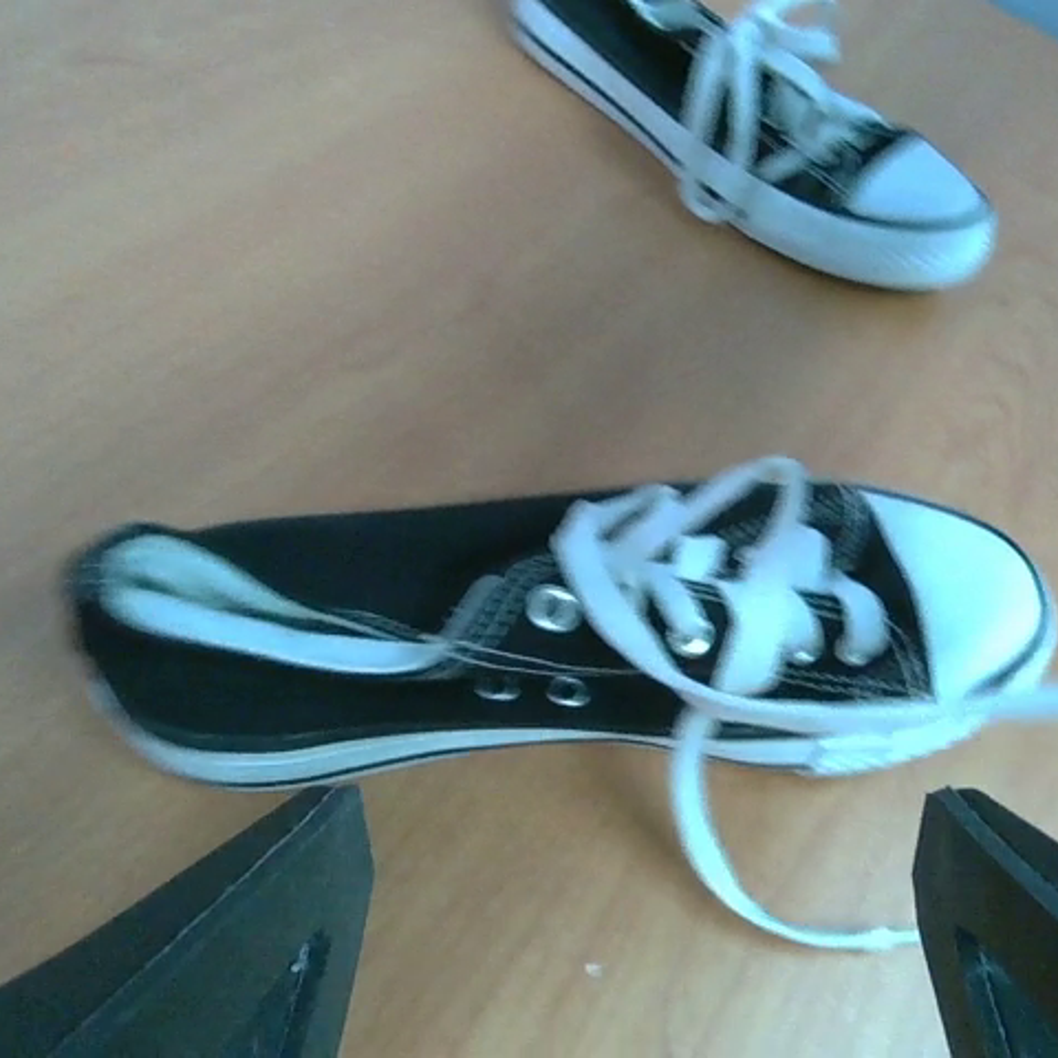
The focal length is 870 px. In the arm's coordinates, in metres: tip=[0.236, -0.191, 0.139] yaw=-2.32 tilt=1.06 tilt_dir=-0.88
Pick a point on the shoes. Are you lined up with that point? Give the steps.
Shoes: pixel (380, 640)
Spot straight below the gripper: (515, 990)
Error right in the picture: about -0.040 m
Error up in the picture: about 0.062 m
Picture right, in the arm's axes = (cos(yaw), sin(yaw)) = (cos(-2.32), sin(-2.32)) = (-0.681, -0.732)
Picture up, in the arm's axes = (-sin(yaw), cos(yaw)) = (0.732, -0.681)
Move = error right * picture right + error up * picture up = -0.040 * (-0.681, -0.732) + 0.062 * (0.732, -0.681) = (0.073, -0.013) m
Goal = tip + move = (0.236, -0.191) + (0.073, -0.013) = (0.309, -0.204) m
Length of the move = sqrt(0.073^2 + (-0.013)^2) = 0.074 m
Lined up (within 0.02 m)? 0.074 >= 0.02, so no
